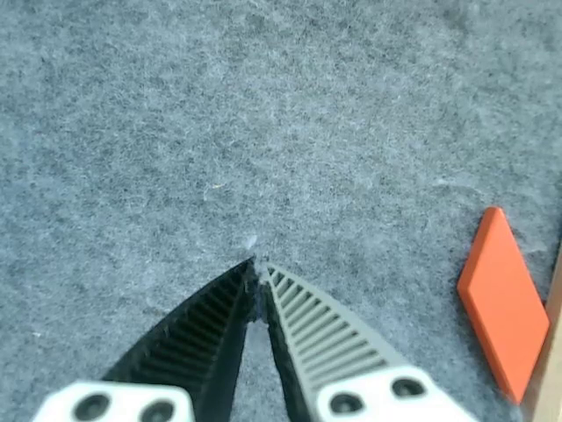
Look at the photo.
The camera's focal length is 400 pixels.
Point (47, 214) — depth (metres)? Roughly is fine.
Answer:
Approximately 0.16m.
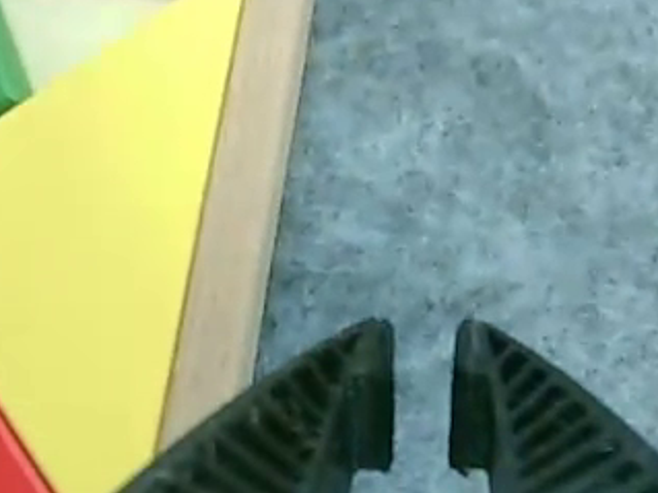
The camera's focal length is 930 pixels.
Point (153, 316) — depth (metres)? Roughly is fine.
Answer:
Approximately 0.14m.
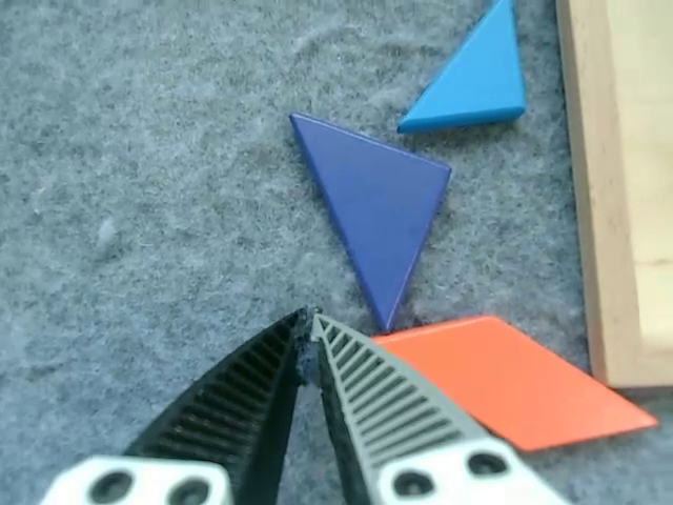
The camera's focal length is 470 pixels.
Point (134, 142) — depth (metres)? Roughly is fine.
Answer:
Approximately 0.14m.
